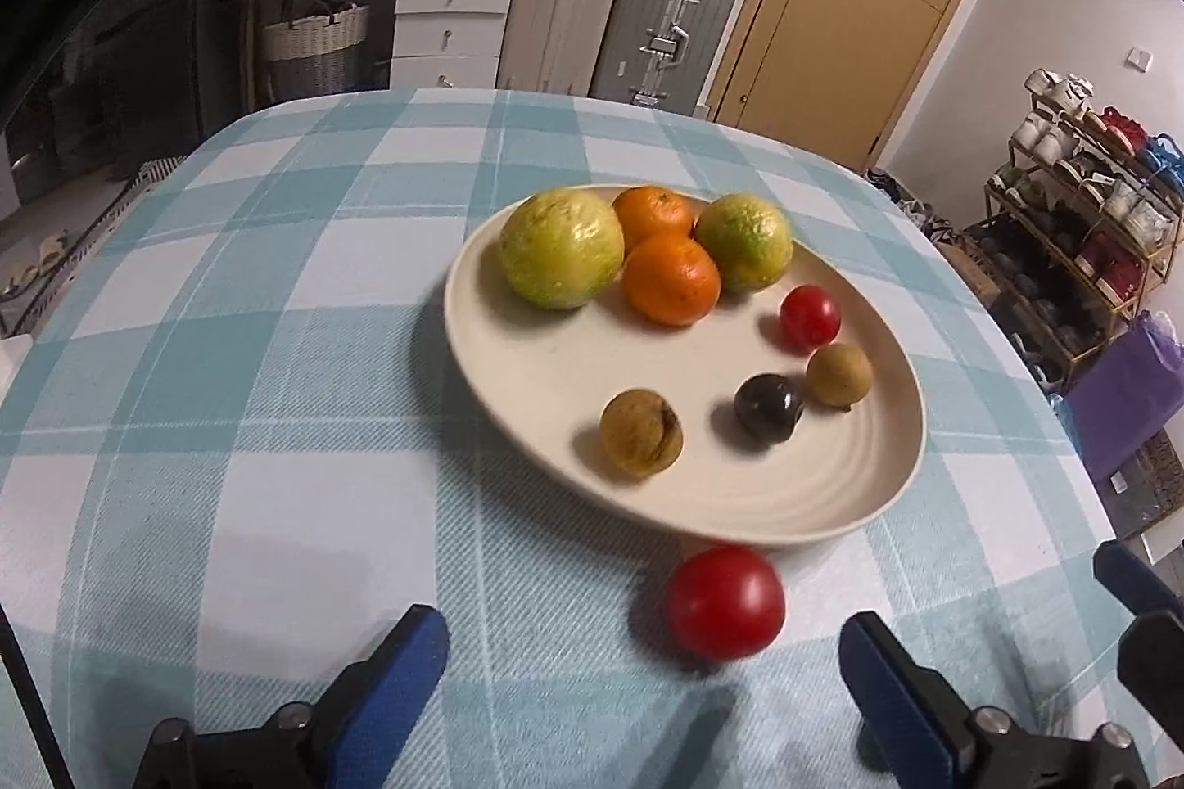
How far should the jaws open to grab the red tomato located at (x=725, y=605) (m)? 0.034 m
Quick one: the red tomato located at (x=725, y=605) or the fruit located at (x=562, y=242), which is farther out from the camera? the fruit
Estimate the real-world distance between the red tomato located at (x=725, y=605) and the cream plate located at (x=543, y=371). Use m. 0.116 m
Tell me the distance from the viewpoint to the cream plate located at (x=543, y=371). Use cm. 19.6 cm
